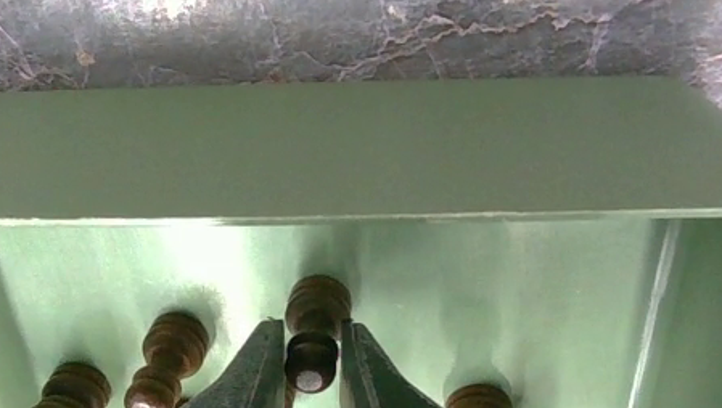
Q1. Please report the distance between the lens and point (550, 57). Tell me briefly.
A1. Roughly 135 millimetres.

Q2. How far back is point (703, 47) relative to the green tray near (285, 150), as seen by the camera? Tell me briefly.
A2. 27 millimetres farther.

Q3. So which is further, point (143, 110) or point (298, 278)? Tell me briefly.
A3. That's point (298, 278).

